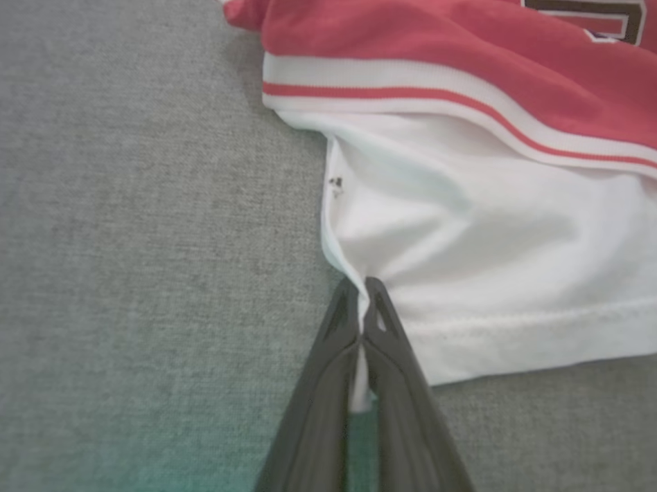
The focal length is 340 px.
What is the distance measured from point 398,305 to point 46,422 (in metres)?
0.091

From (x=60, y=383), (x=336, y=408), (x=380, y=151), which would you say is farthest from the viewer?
(x=380, y=151)

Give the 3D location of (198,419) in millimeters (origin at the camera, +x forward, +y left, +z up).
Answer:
(83, 32, -43)

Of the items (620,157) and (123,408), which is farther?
(620,157)

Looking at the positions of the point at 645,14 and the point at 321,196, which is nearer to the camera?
the point at 321,196

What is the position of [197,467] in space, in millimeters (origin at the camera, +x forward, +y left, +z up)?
(79, 31, -53)

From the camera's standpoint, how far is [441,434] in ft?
0.188

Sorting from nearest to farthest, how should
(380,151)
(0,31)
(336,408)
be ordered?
1. (336,408)
2. (380,151)
3. (0,31)

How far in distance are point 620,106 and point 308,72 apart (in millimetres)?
132

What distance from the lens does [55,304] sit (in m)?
0.090

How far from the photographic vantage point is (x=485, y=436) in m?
0.087

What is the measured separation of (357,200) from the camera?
0.350ft

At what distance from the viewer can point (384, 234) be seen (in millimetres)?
99

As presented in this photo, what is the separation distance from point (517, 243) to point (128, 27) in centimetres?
16.3

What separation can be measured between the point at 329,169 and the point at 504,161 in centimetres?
6.1

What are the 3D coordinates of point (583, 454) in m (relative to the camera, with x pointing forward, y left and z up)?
(0.087, -0.074, -0.061)

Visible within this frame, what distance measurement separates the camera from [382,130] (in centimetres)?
11.1

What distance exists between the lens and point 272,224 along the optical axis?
105 mm

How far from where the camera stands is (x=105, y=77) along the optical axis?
123 millimetres

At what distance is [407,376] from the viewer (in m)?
0.068

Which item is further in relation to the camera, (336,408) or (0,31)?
(0,31)

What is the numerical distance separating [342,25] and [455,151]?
54mm

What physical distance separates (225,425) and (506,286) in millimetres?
86
